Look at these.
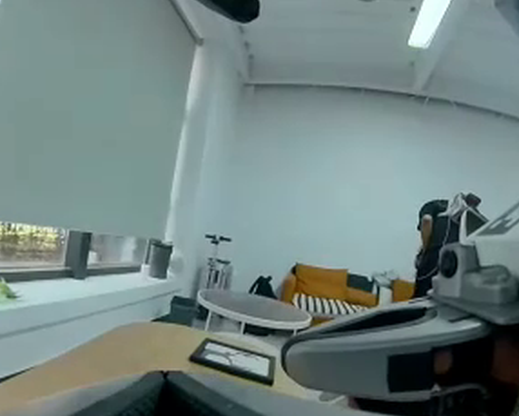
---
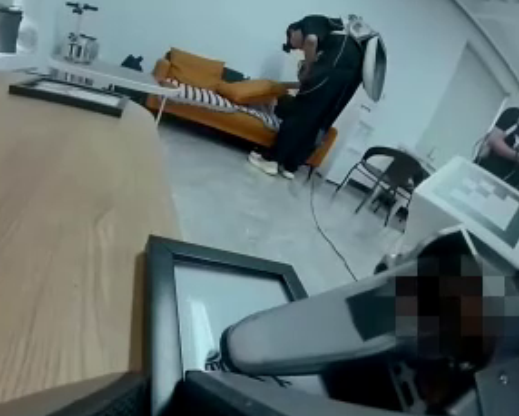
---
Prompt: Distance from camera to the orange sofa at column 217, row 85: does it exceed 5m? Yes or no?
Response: No.

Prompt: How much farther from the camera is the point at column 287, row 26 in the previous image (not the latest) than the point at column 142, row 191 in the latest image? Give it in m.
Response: 2.50m.

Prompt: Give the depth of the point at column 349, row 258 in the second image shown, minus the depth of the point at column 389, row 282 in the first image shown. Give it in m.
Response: -1.04m.

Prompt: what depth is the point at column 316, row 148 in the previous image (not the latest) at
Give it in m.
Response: Approximately 3.43m.

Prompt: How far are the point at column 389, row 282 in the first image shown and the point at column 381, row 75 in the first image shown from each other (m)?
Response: Approximately 2.36m.

